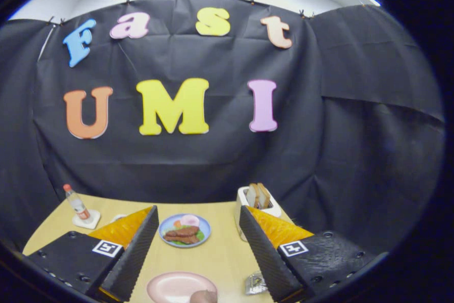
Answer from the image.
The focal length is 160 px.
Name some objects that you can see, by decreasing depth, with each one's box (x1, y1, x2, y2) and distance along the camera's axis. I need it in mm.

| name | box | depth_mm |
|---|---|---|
| purple letter I | [248, 80, 277, 132] | 795 |
| yellow letter M | [136, 78, 209, 135] | 766 |
| orange letter U | [64, 87, 113, 139] | 657 |
| blue plate | [159, 214, 211, 248] | 558 |
| bread slice | [246, 183, 258, 208] | 552 |
| cooked meat | [165, 226, 199, 237] | 514 |
| plastic bottle with red cap | [63, 184, 91, 222] | 437 |

